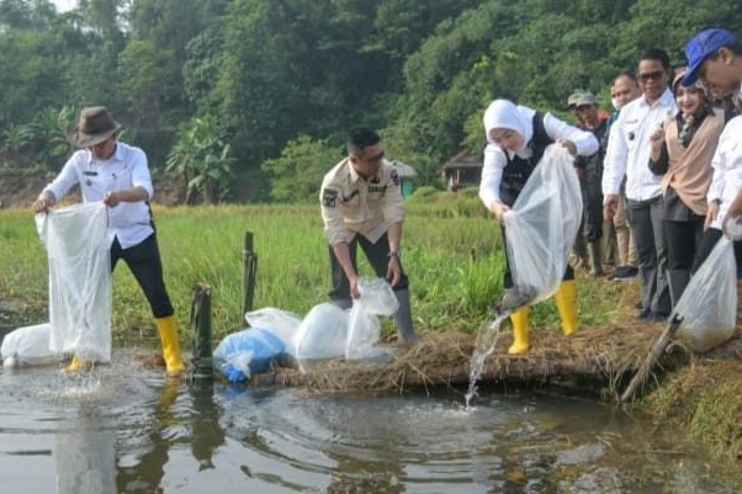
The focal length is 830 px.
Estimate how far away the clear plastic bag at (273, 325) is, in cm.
502.7
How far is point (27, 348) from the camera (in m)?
5.19
